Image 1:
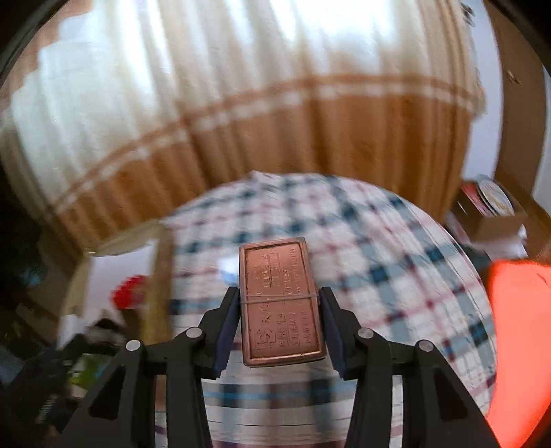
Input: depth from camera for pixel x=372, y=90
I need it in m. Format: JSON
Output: {"result_m": 0.446}
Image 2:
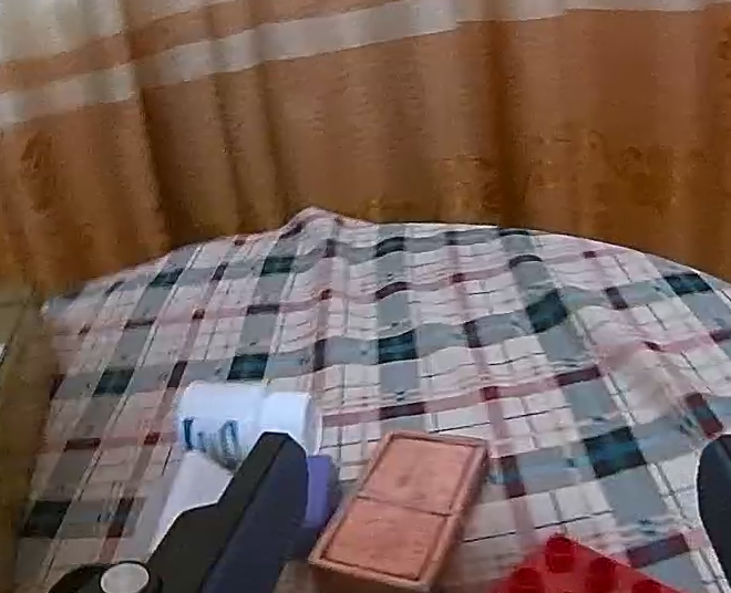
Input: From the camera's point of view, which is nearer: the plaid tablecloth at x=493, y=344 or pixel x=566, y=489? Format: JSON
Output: {"result": "pixel x=566, y=489"}
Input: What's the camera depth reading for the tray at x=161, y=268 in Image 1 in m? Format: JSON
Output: {"result_m": 0.251}
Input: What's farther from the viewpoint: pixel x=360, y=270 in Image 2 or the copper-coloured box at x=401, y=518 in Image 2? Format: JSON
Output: {"result": "pixel x=360, y=270 in Image 2"}
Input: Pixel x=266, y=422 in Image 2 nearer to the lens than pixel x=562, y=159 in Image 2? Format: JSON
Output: {"result": true}
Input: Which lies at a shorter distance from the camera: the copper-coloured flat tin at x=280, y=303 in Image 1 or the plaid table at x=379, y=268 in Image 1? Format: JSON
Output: {"result": "copper-coloured flat tin"}
